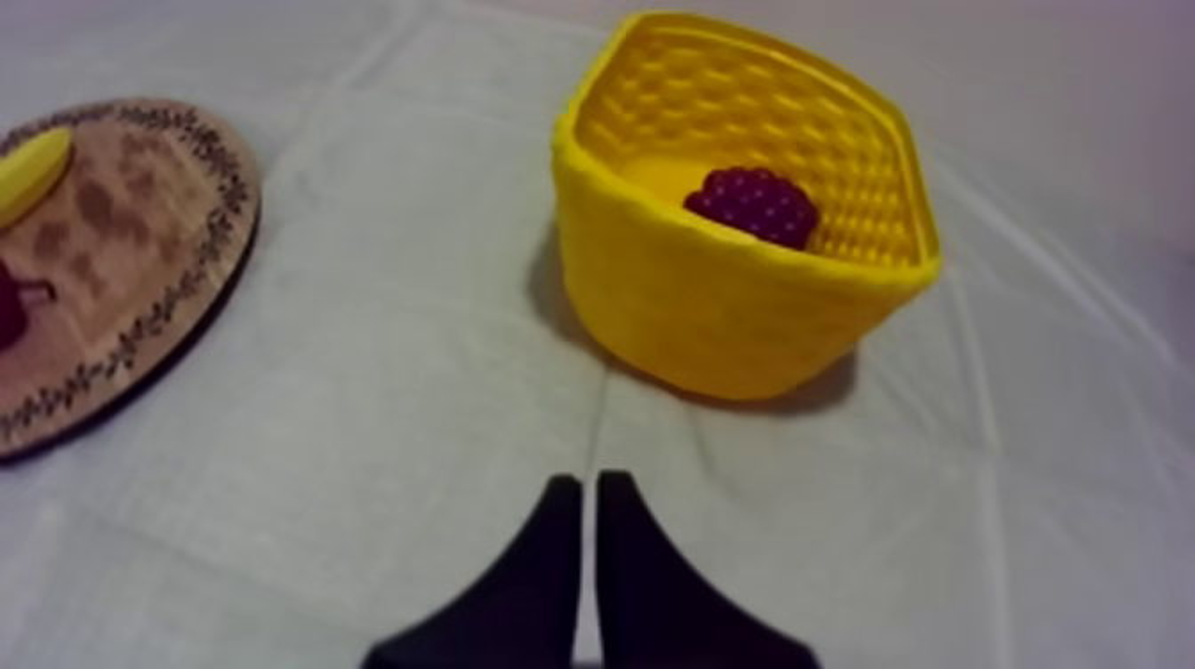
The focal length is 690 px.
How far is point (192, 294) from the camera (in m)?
0.293
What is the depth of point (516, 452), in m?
0.294
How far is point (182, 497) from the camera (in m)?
0.238
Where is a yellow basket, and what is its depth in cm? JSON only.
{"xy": [712, 330], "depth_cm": 28.8}
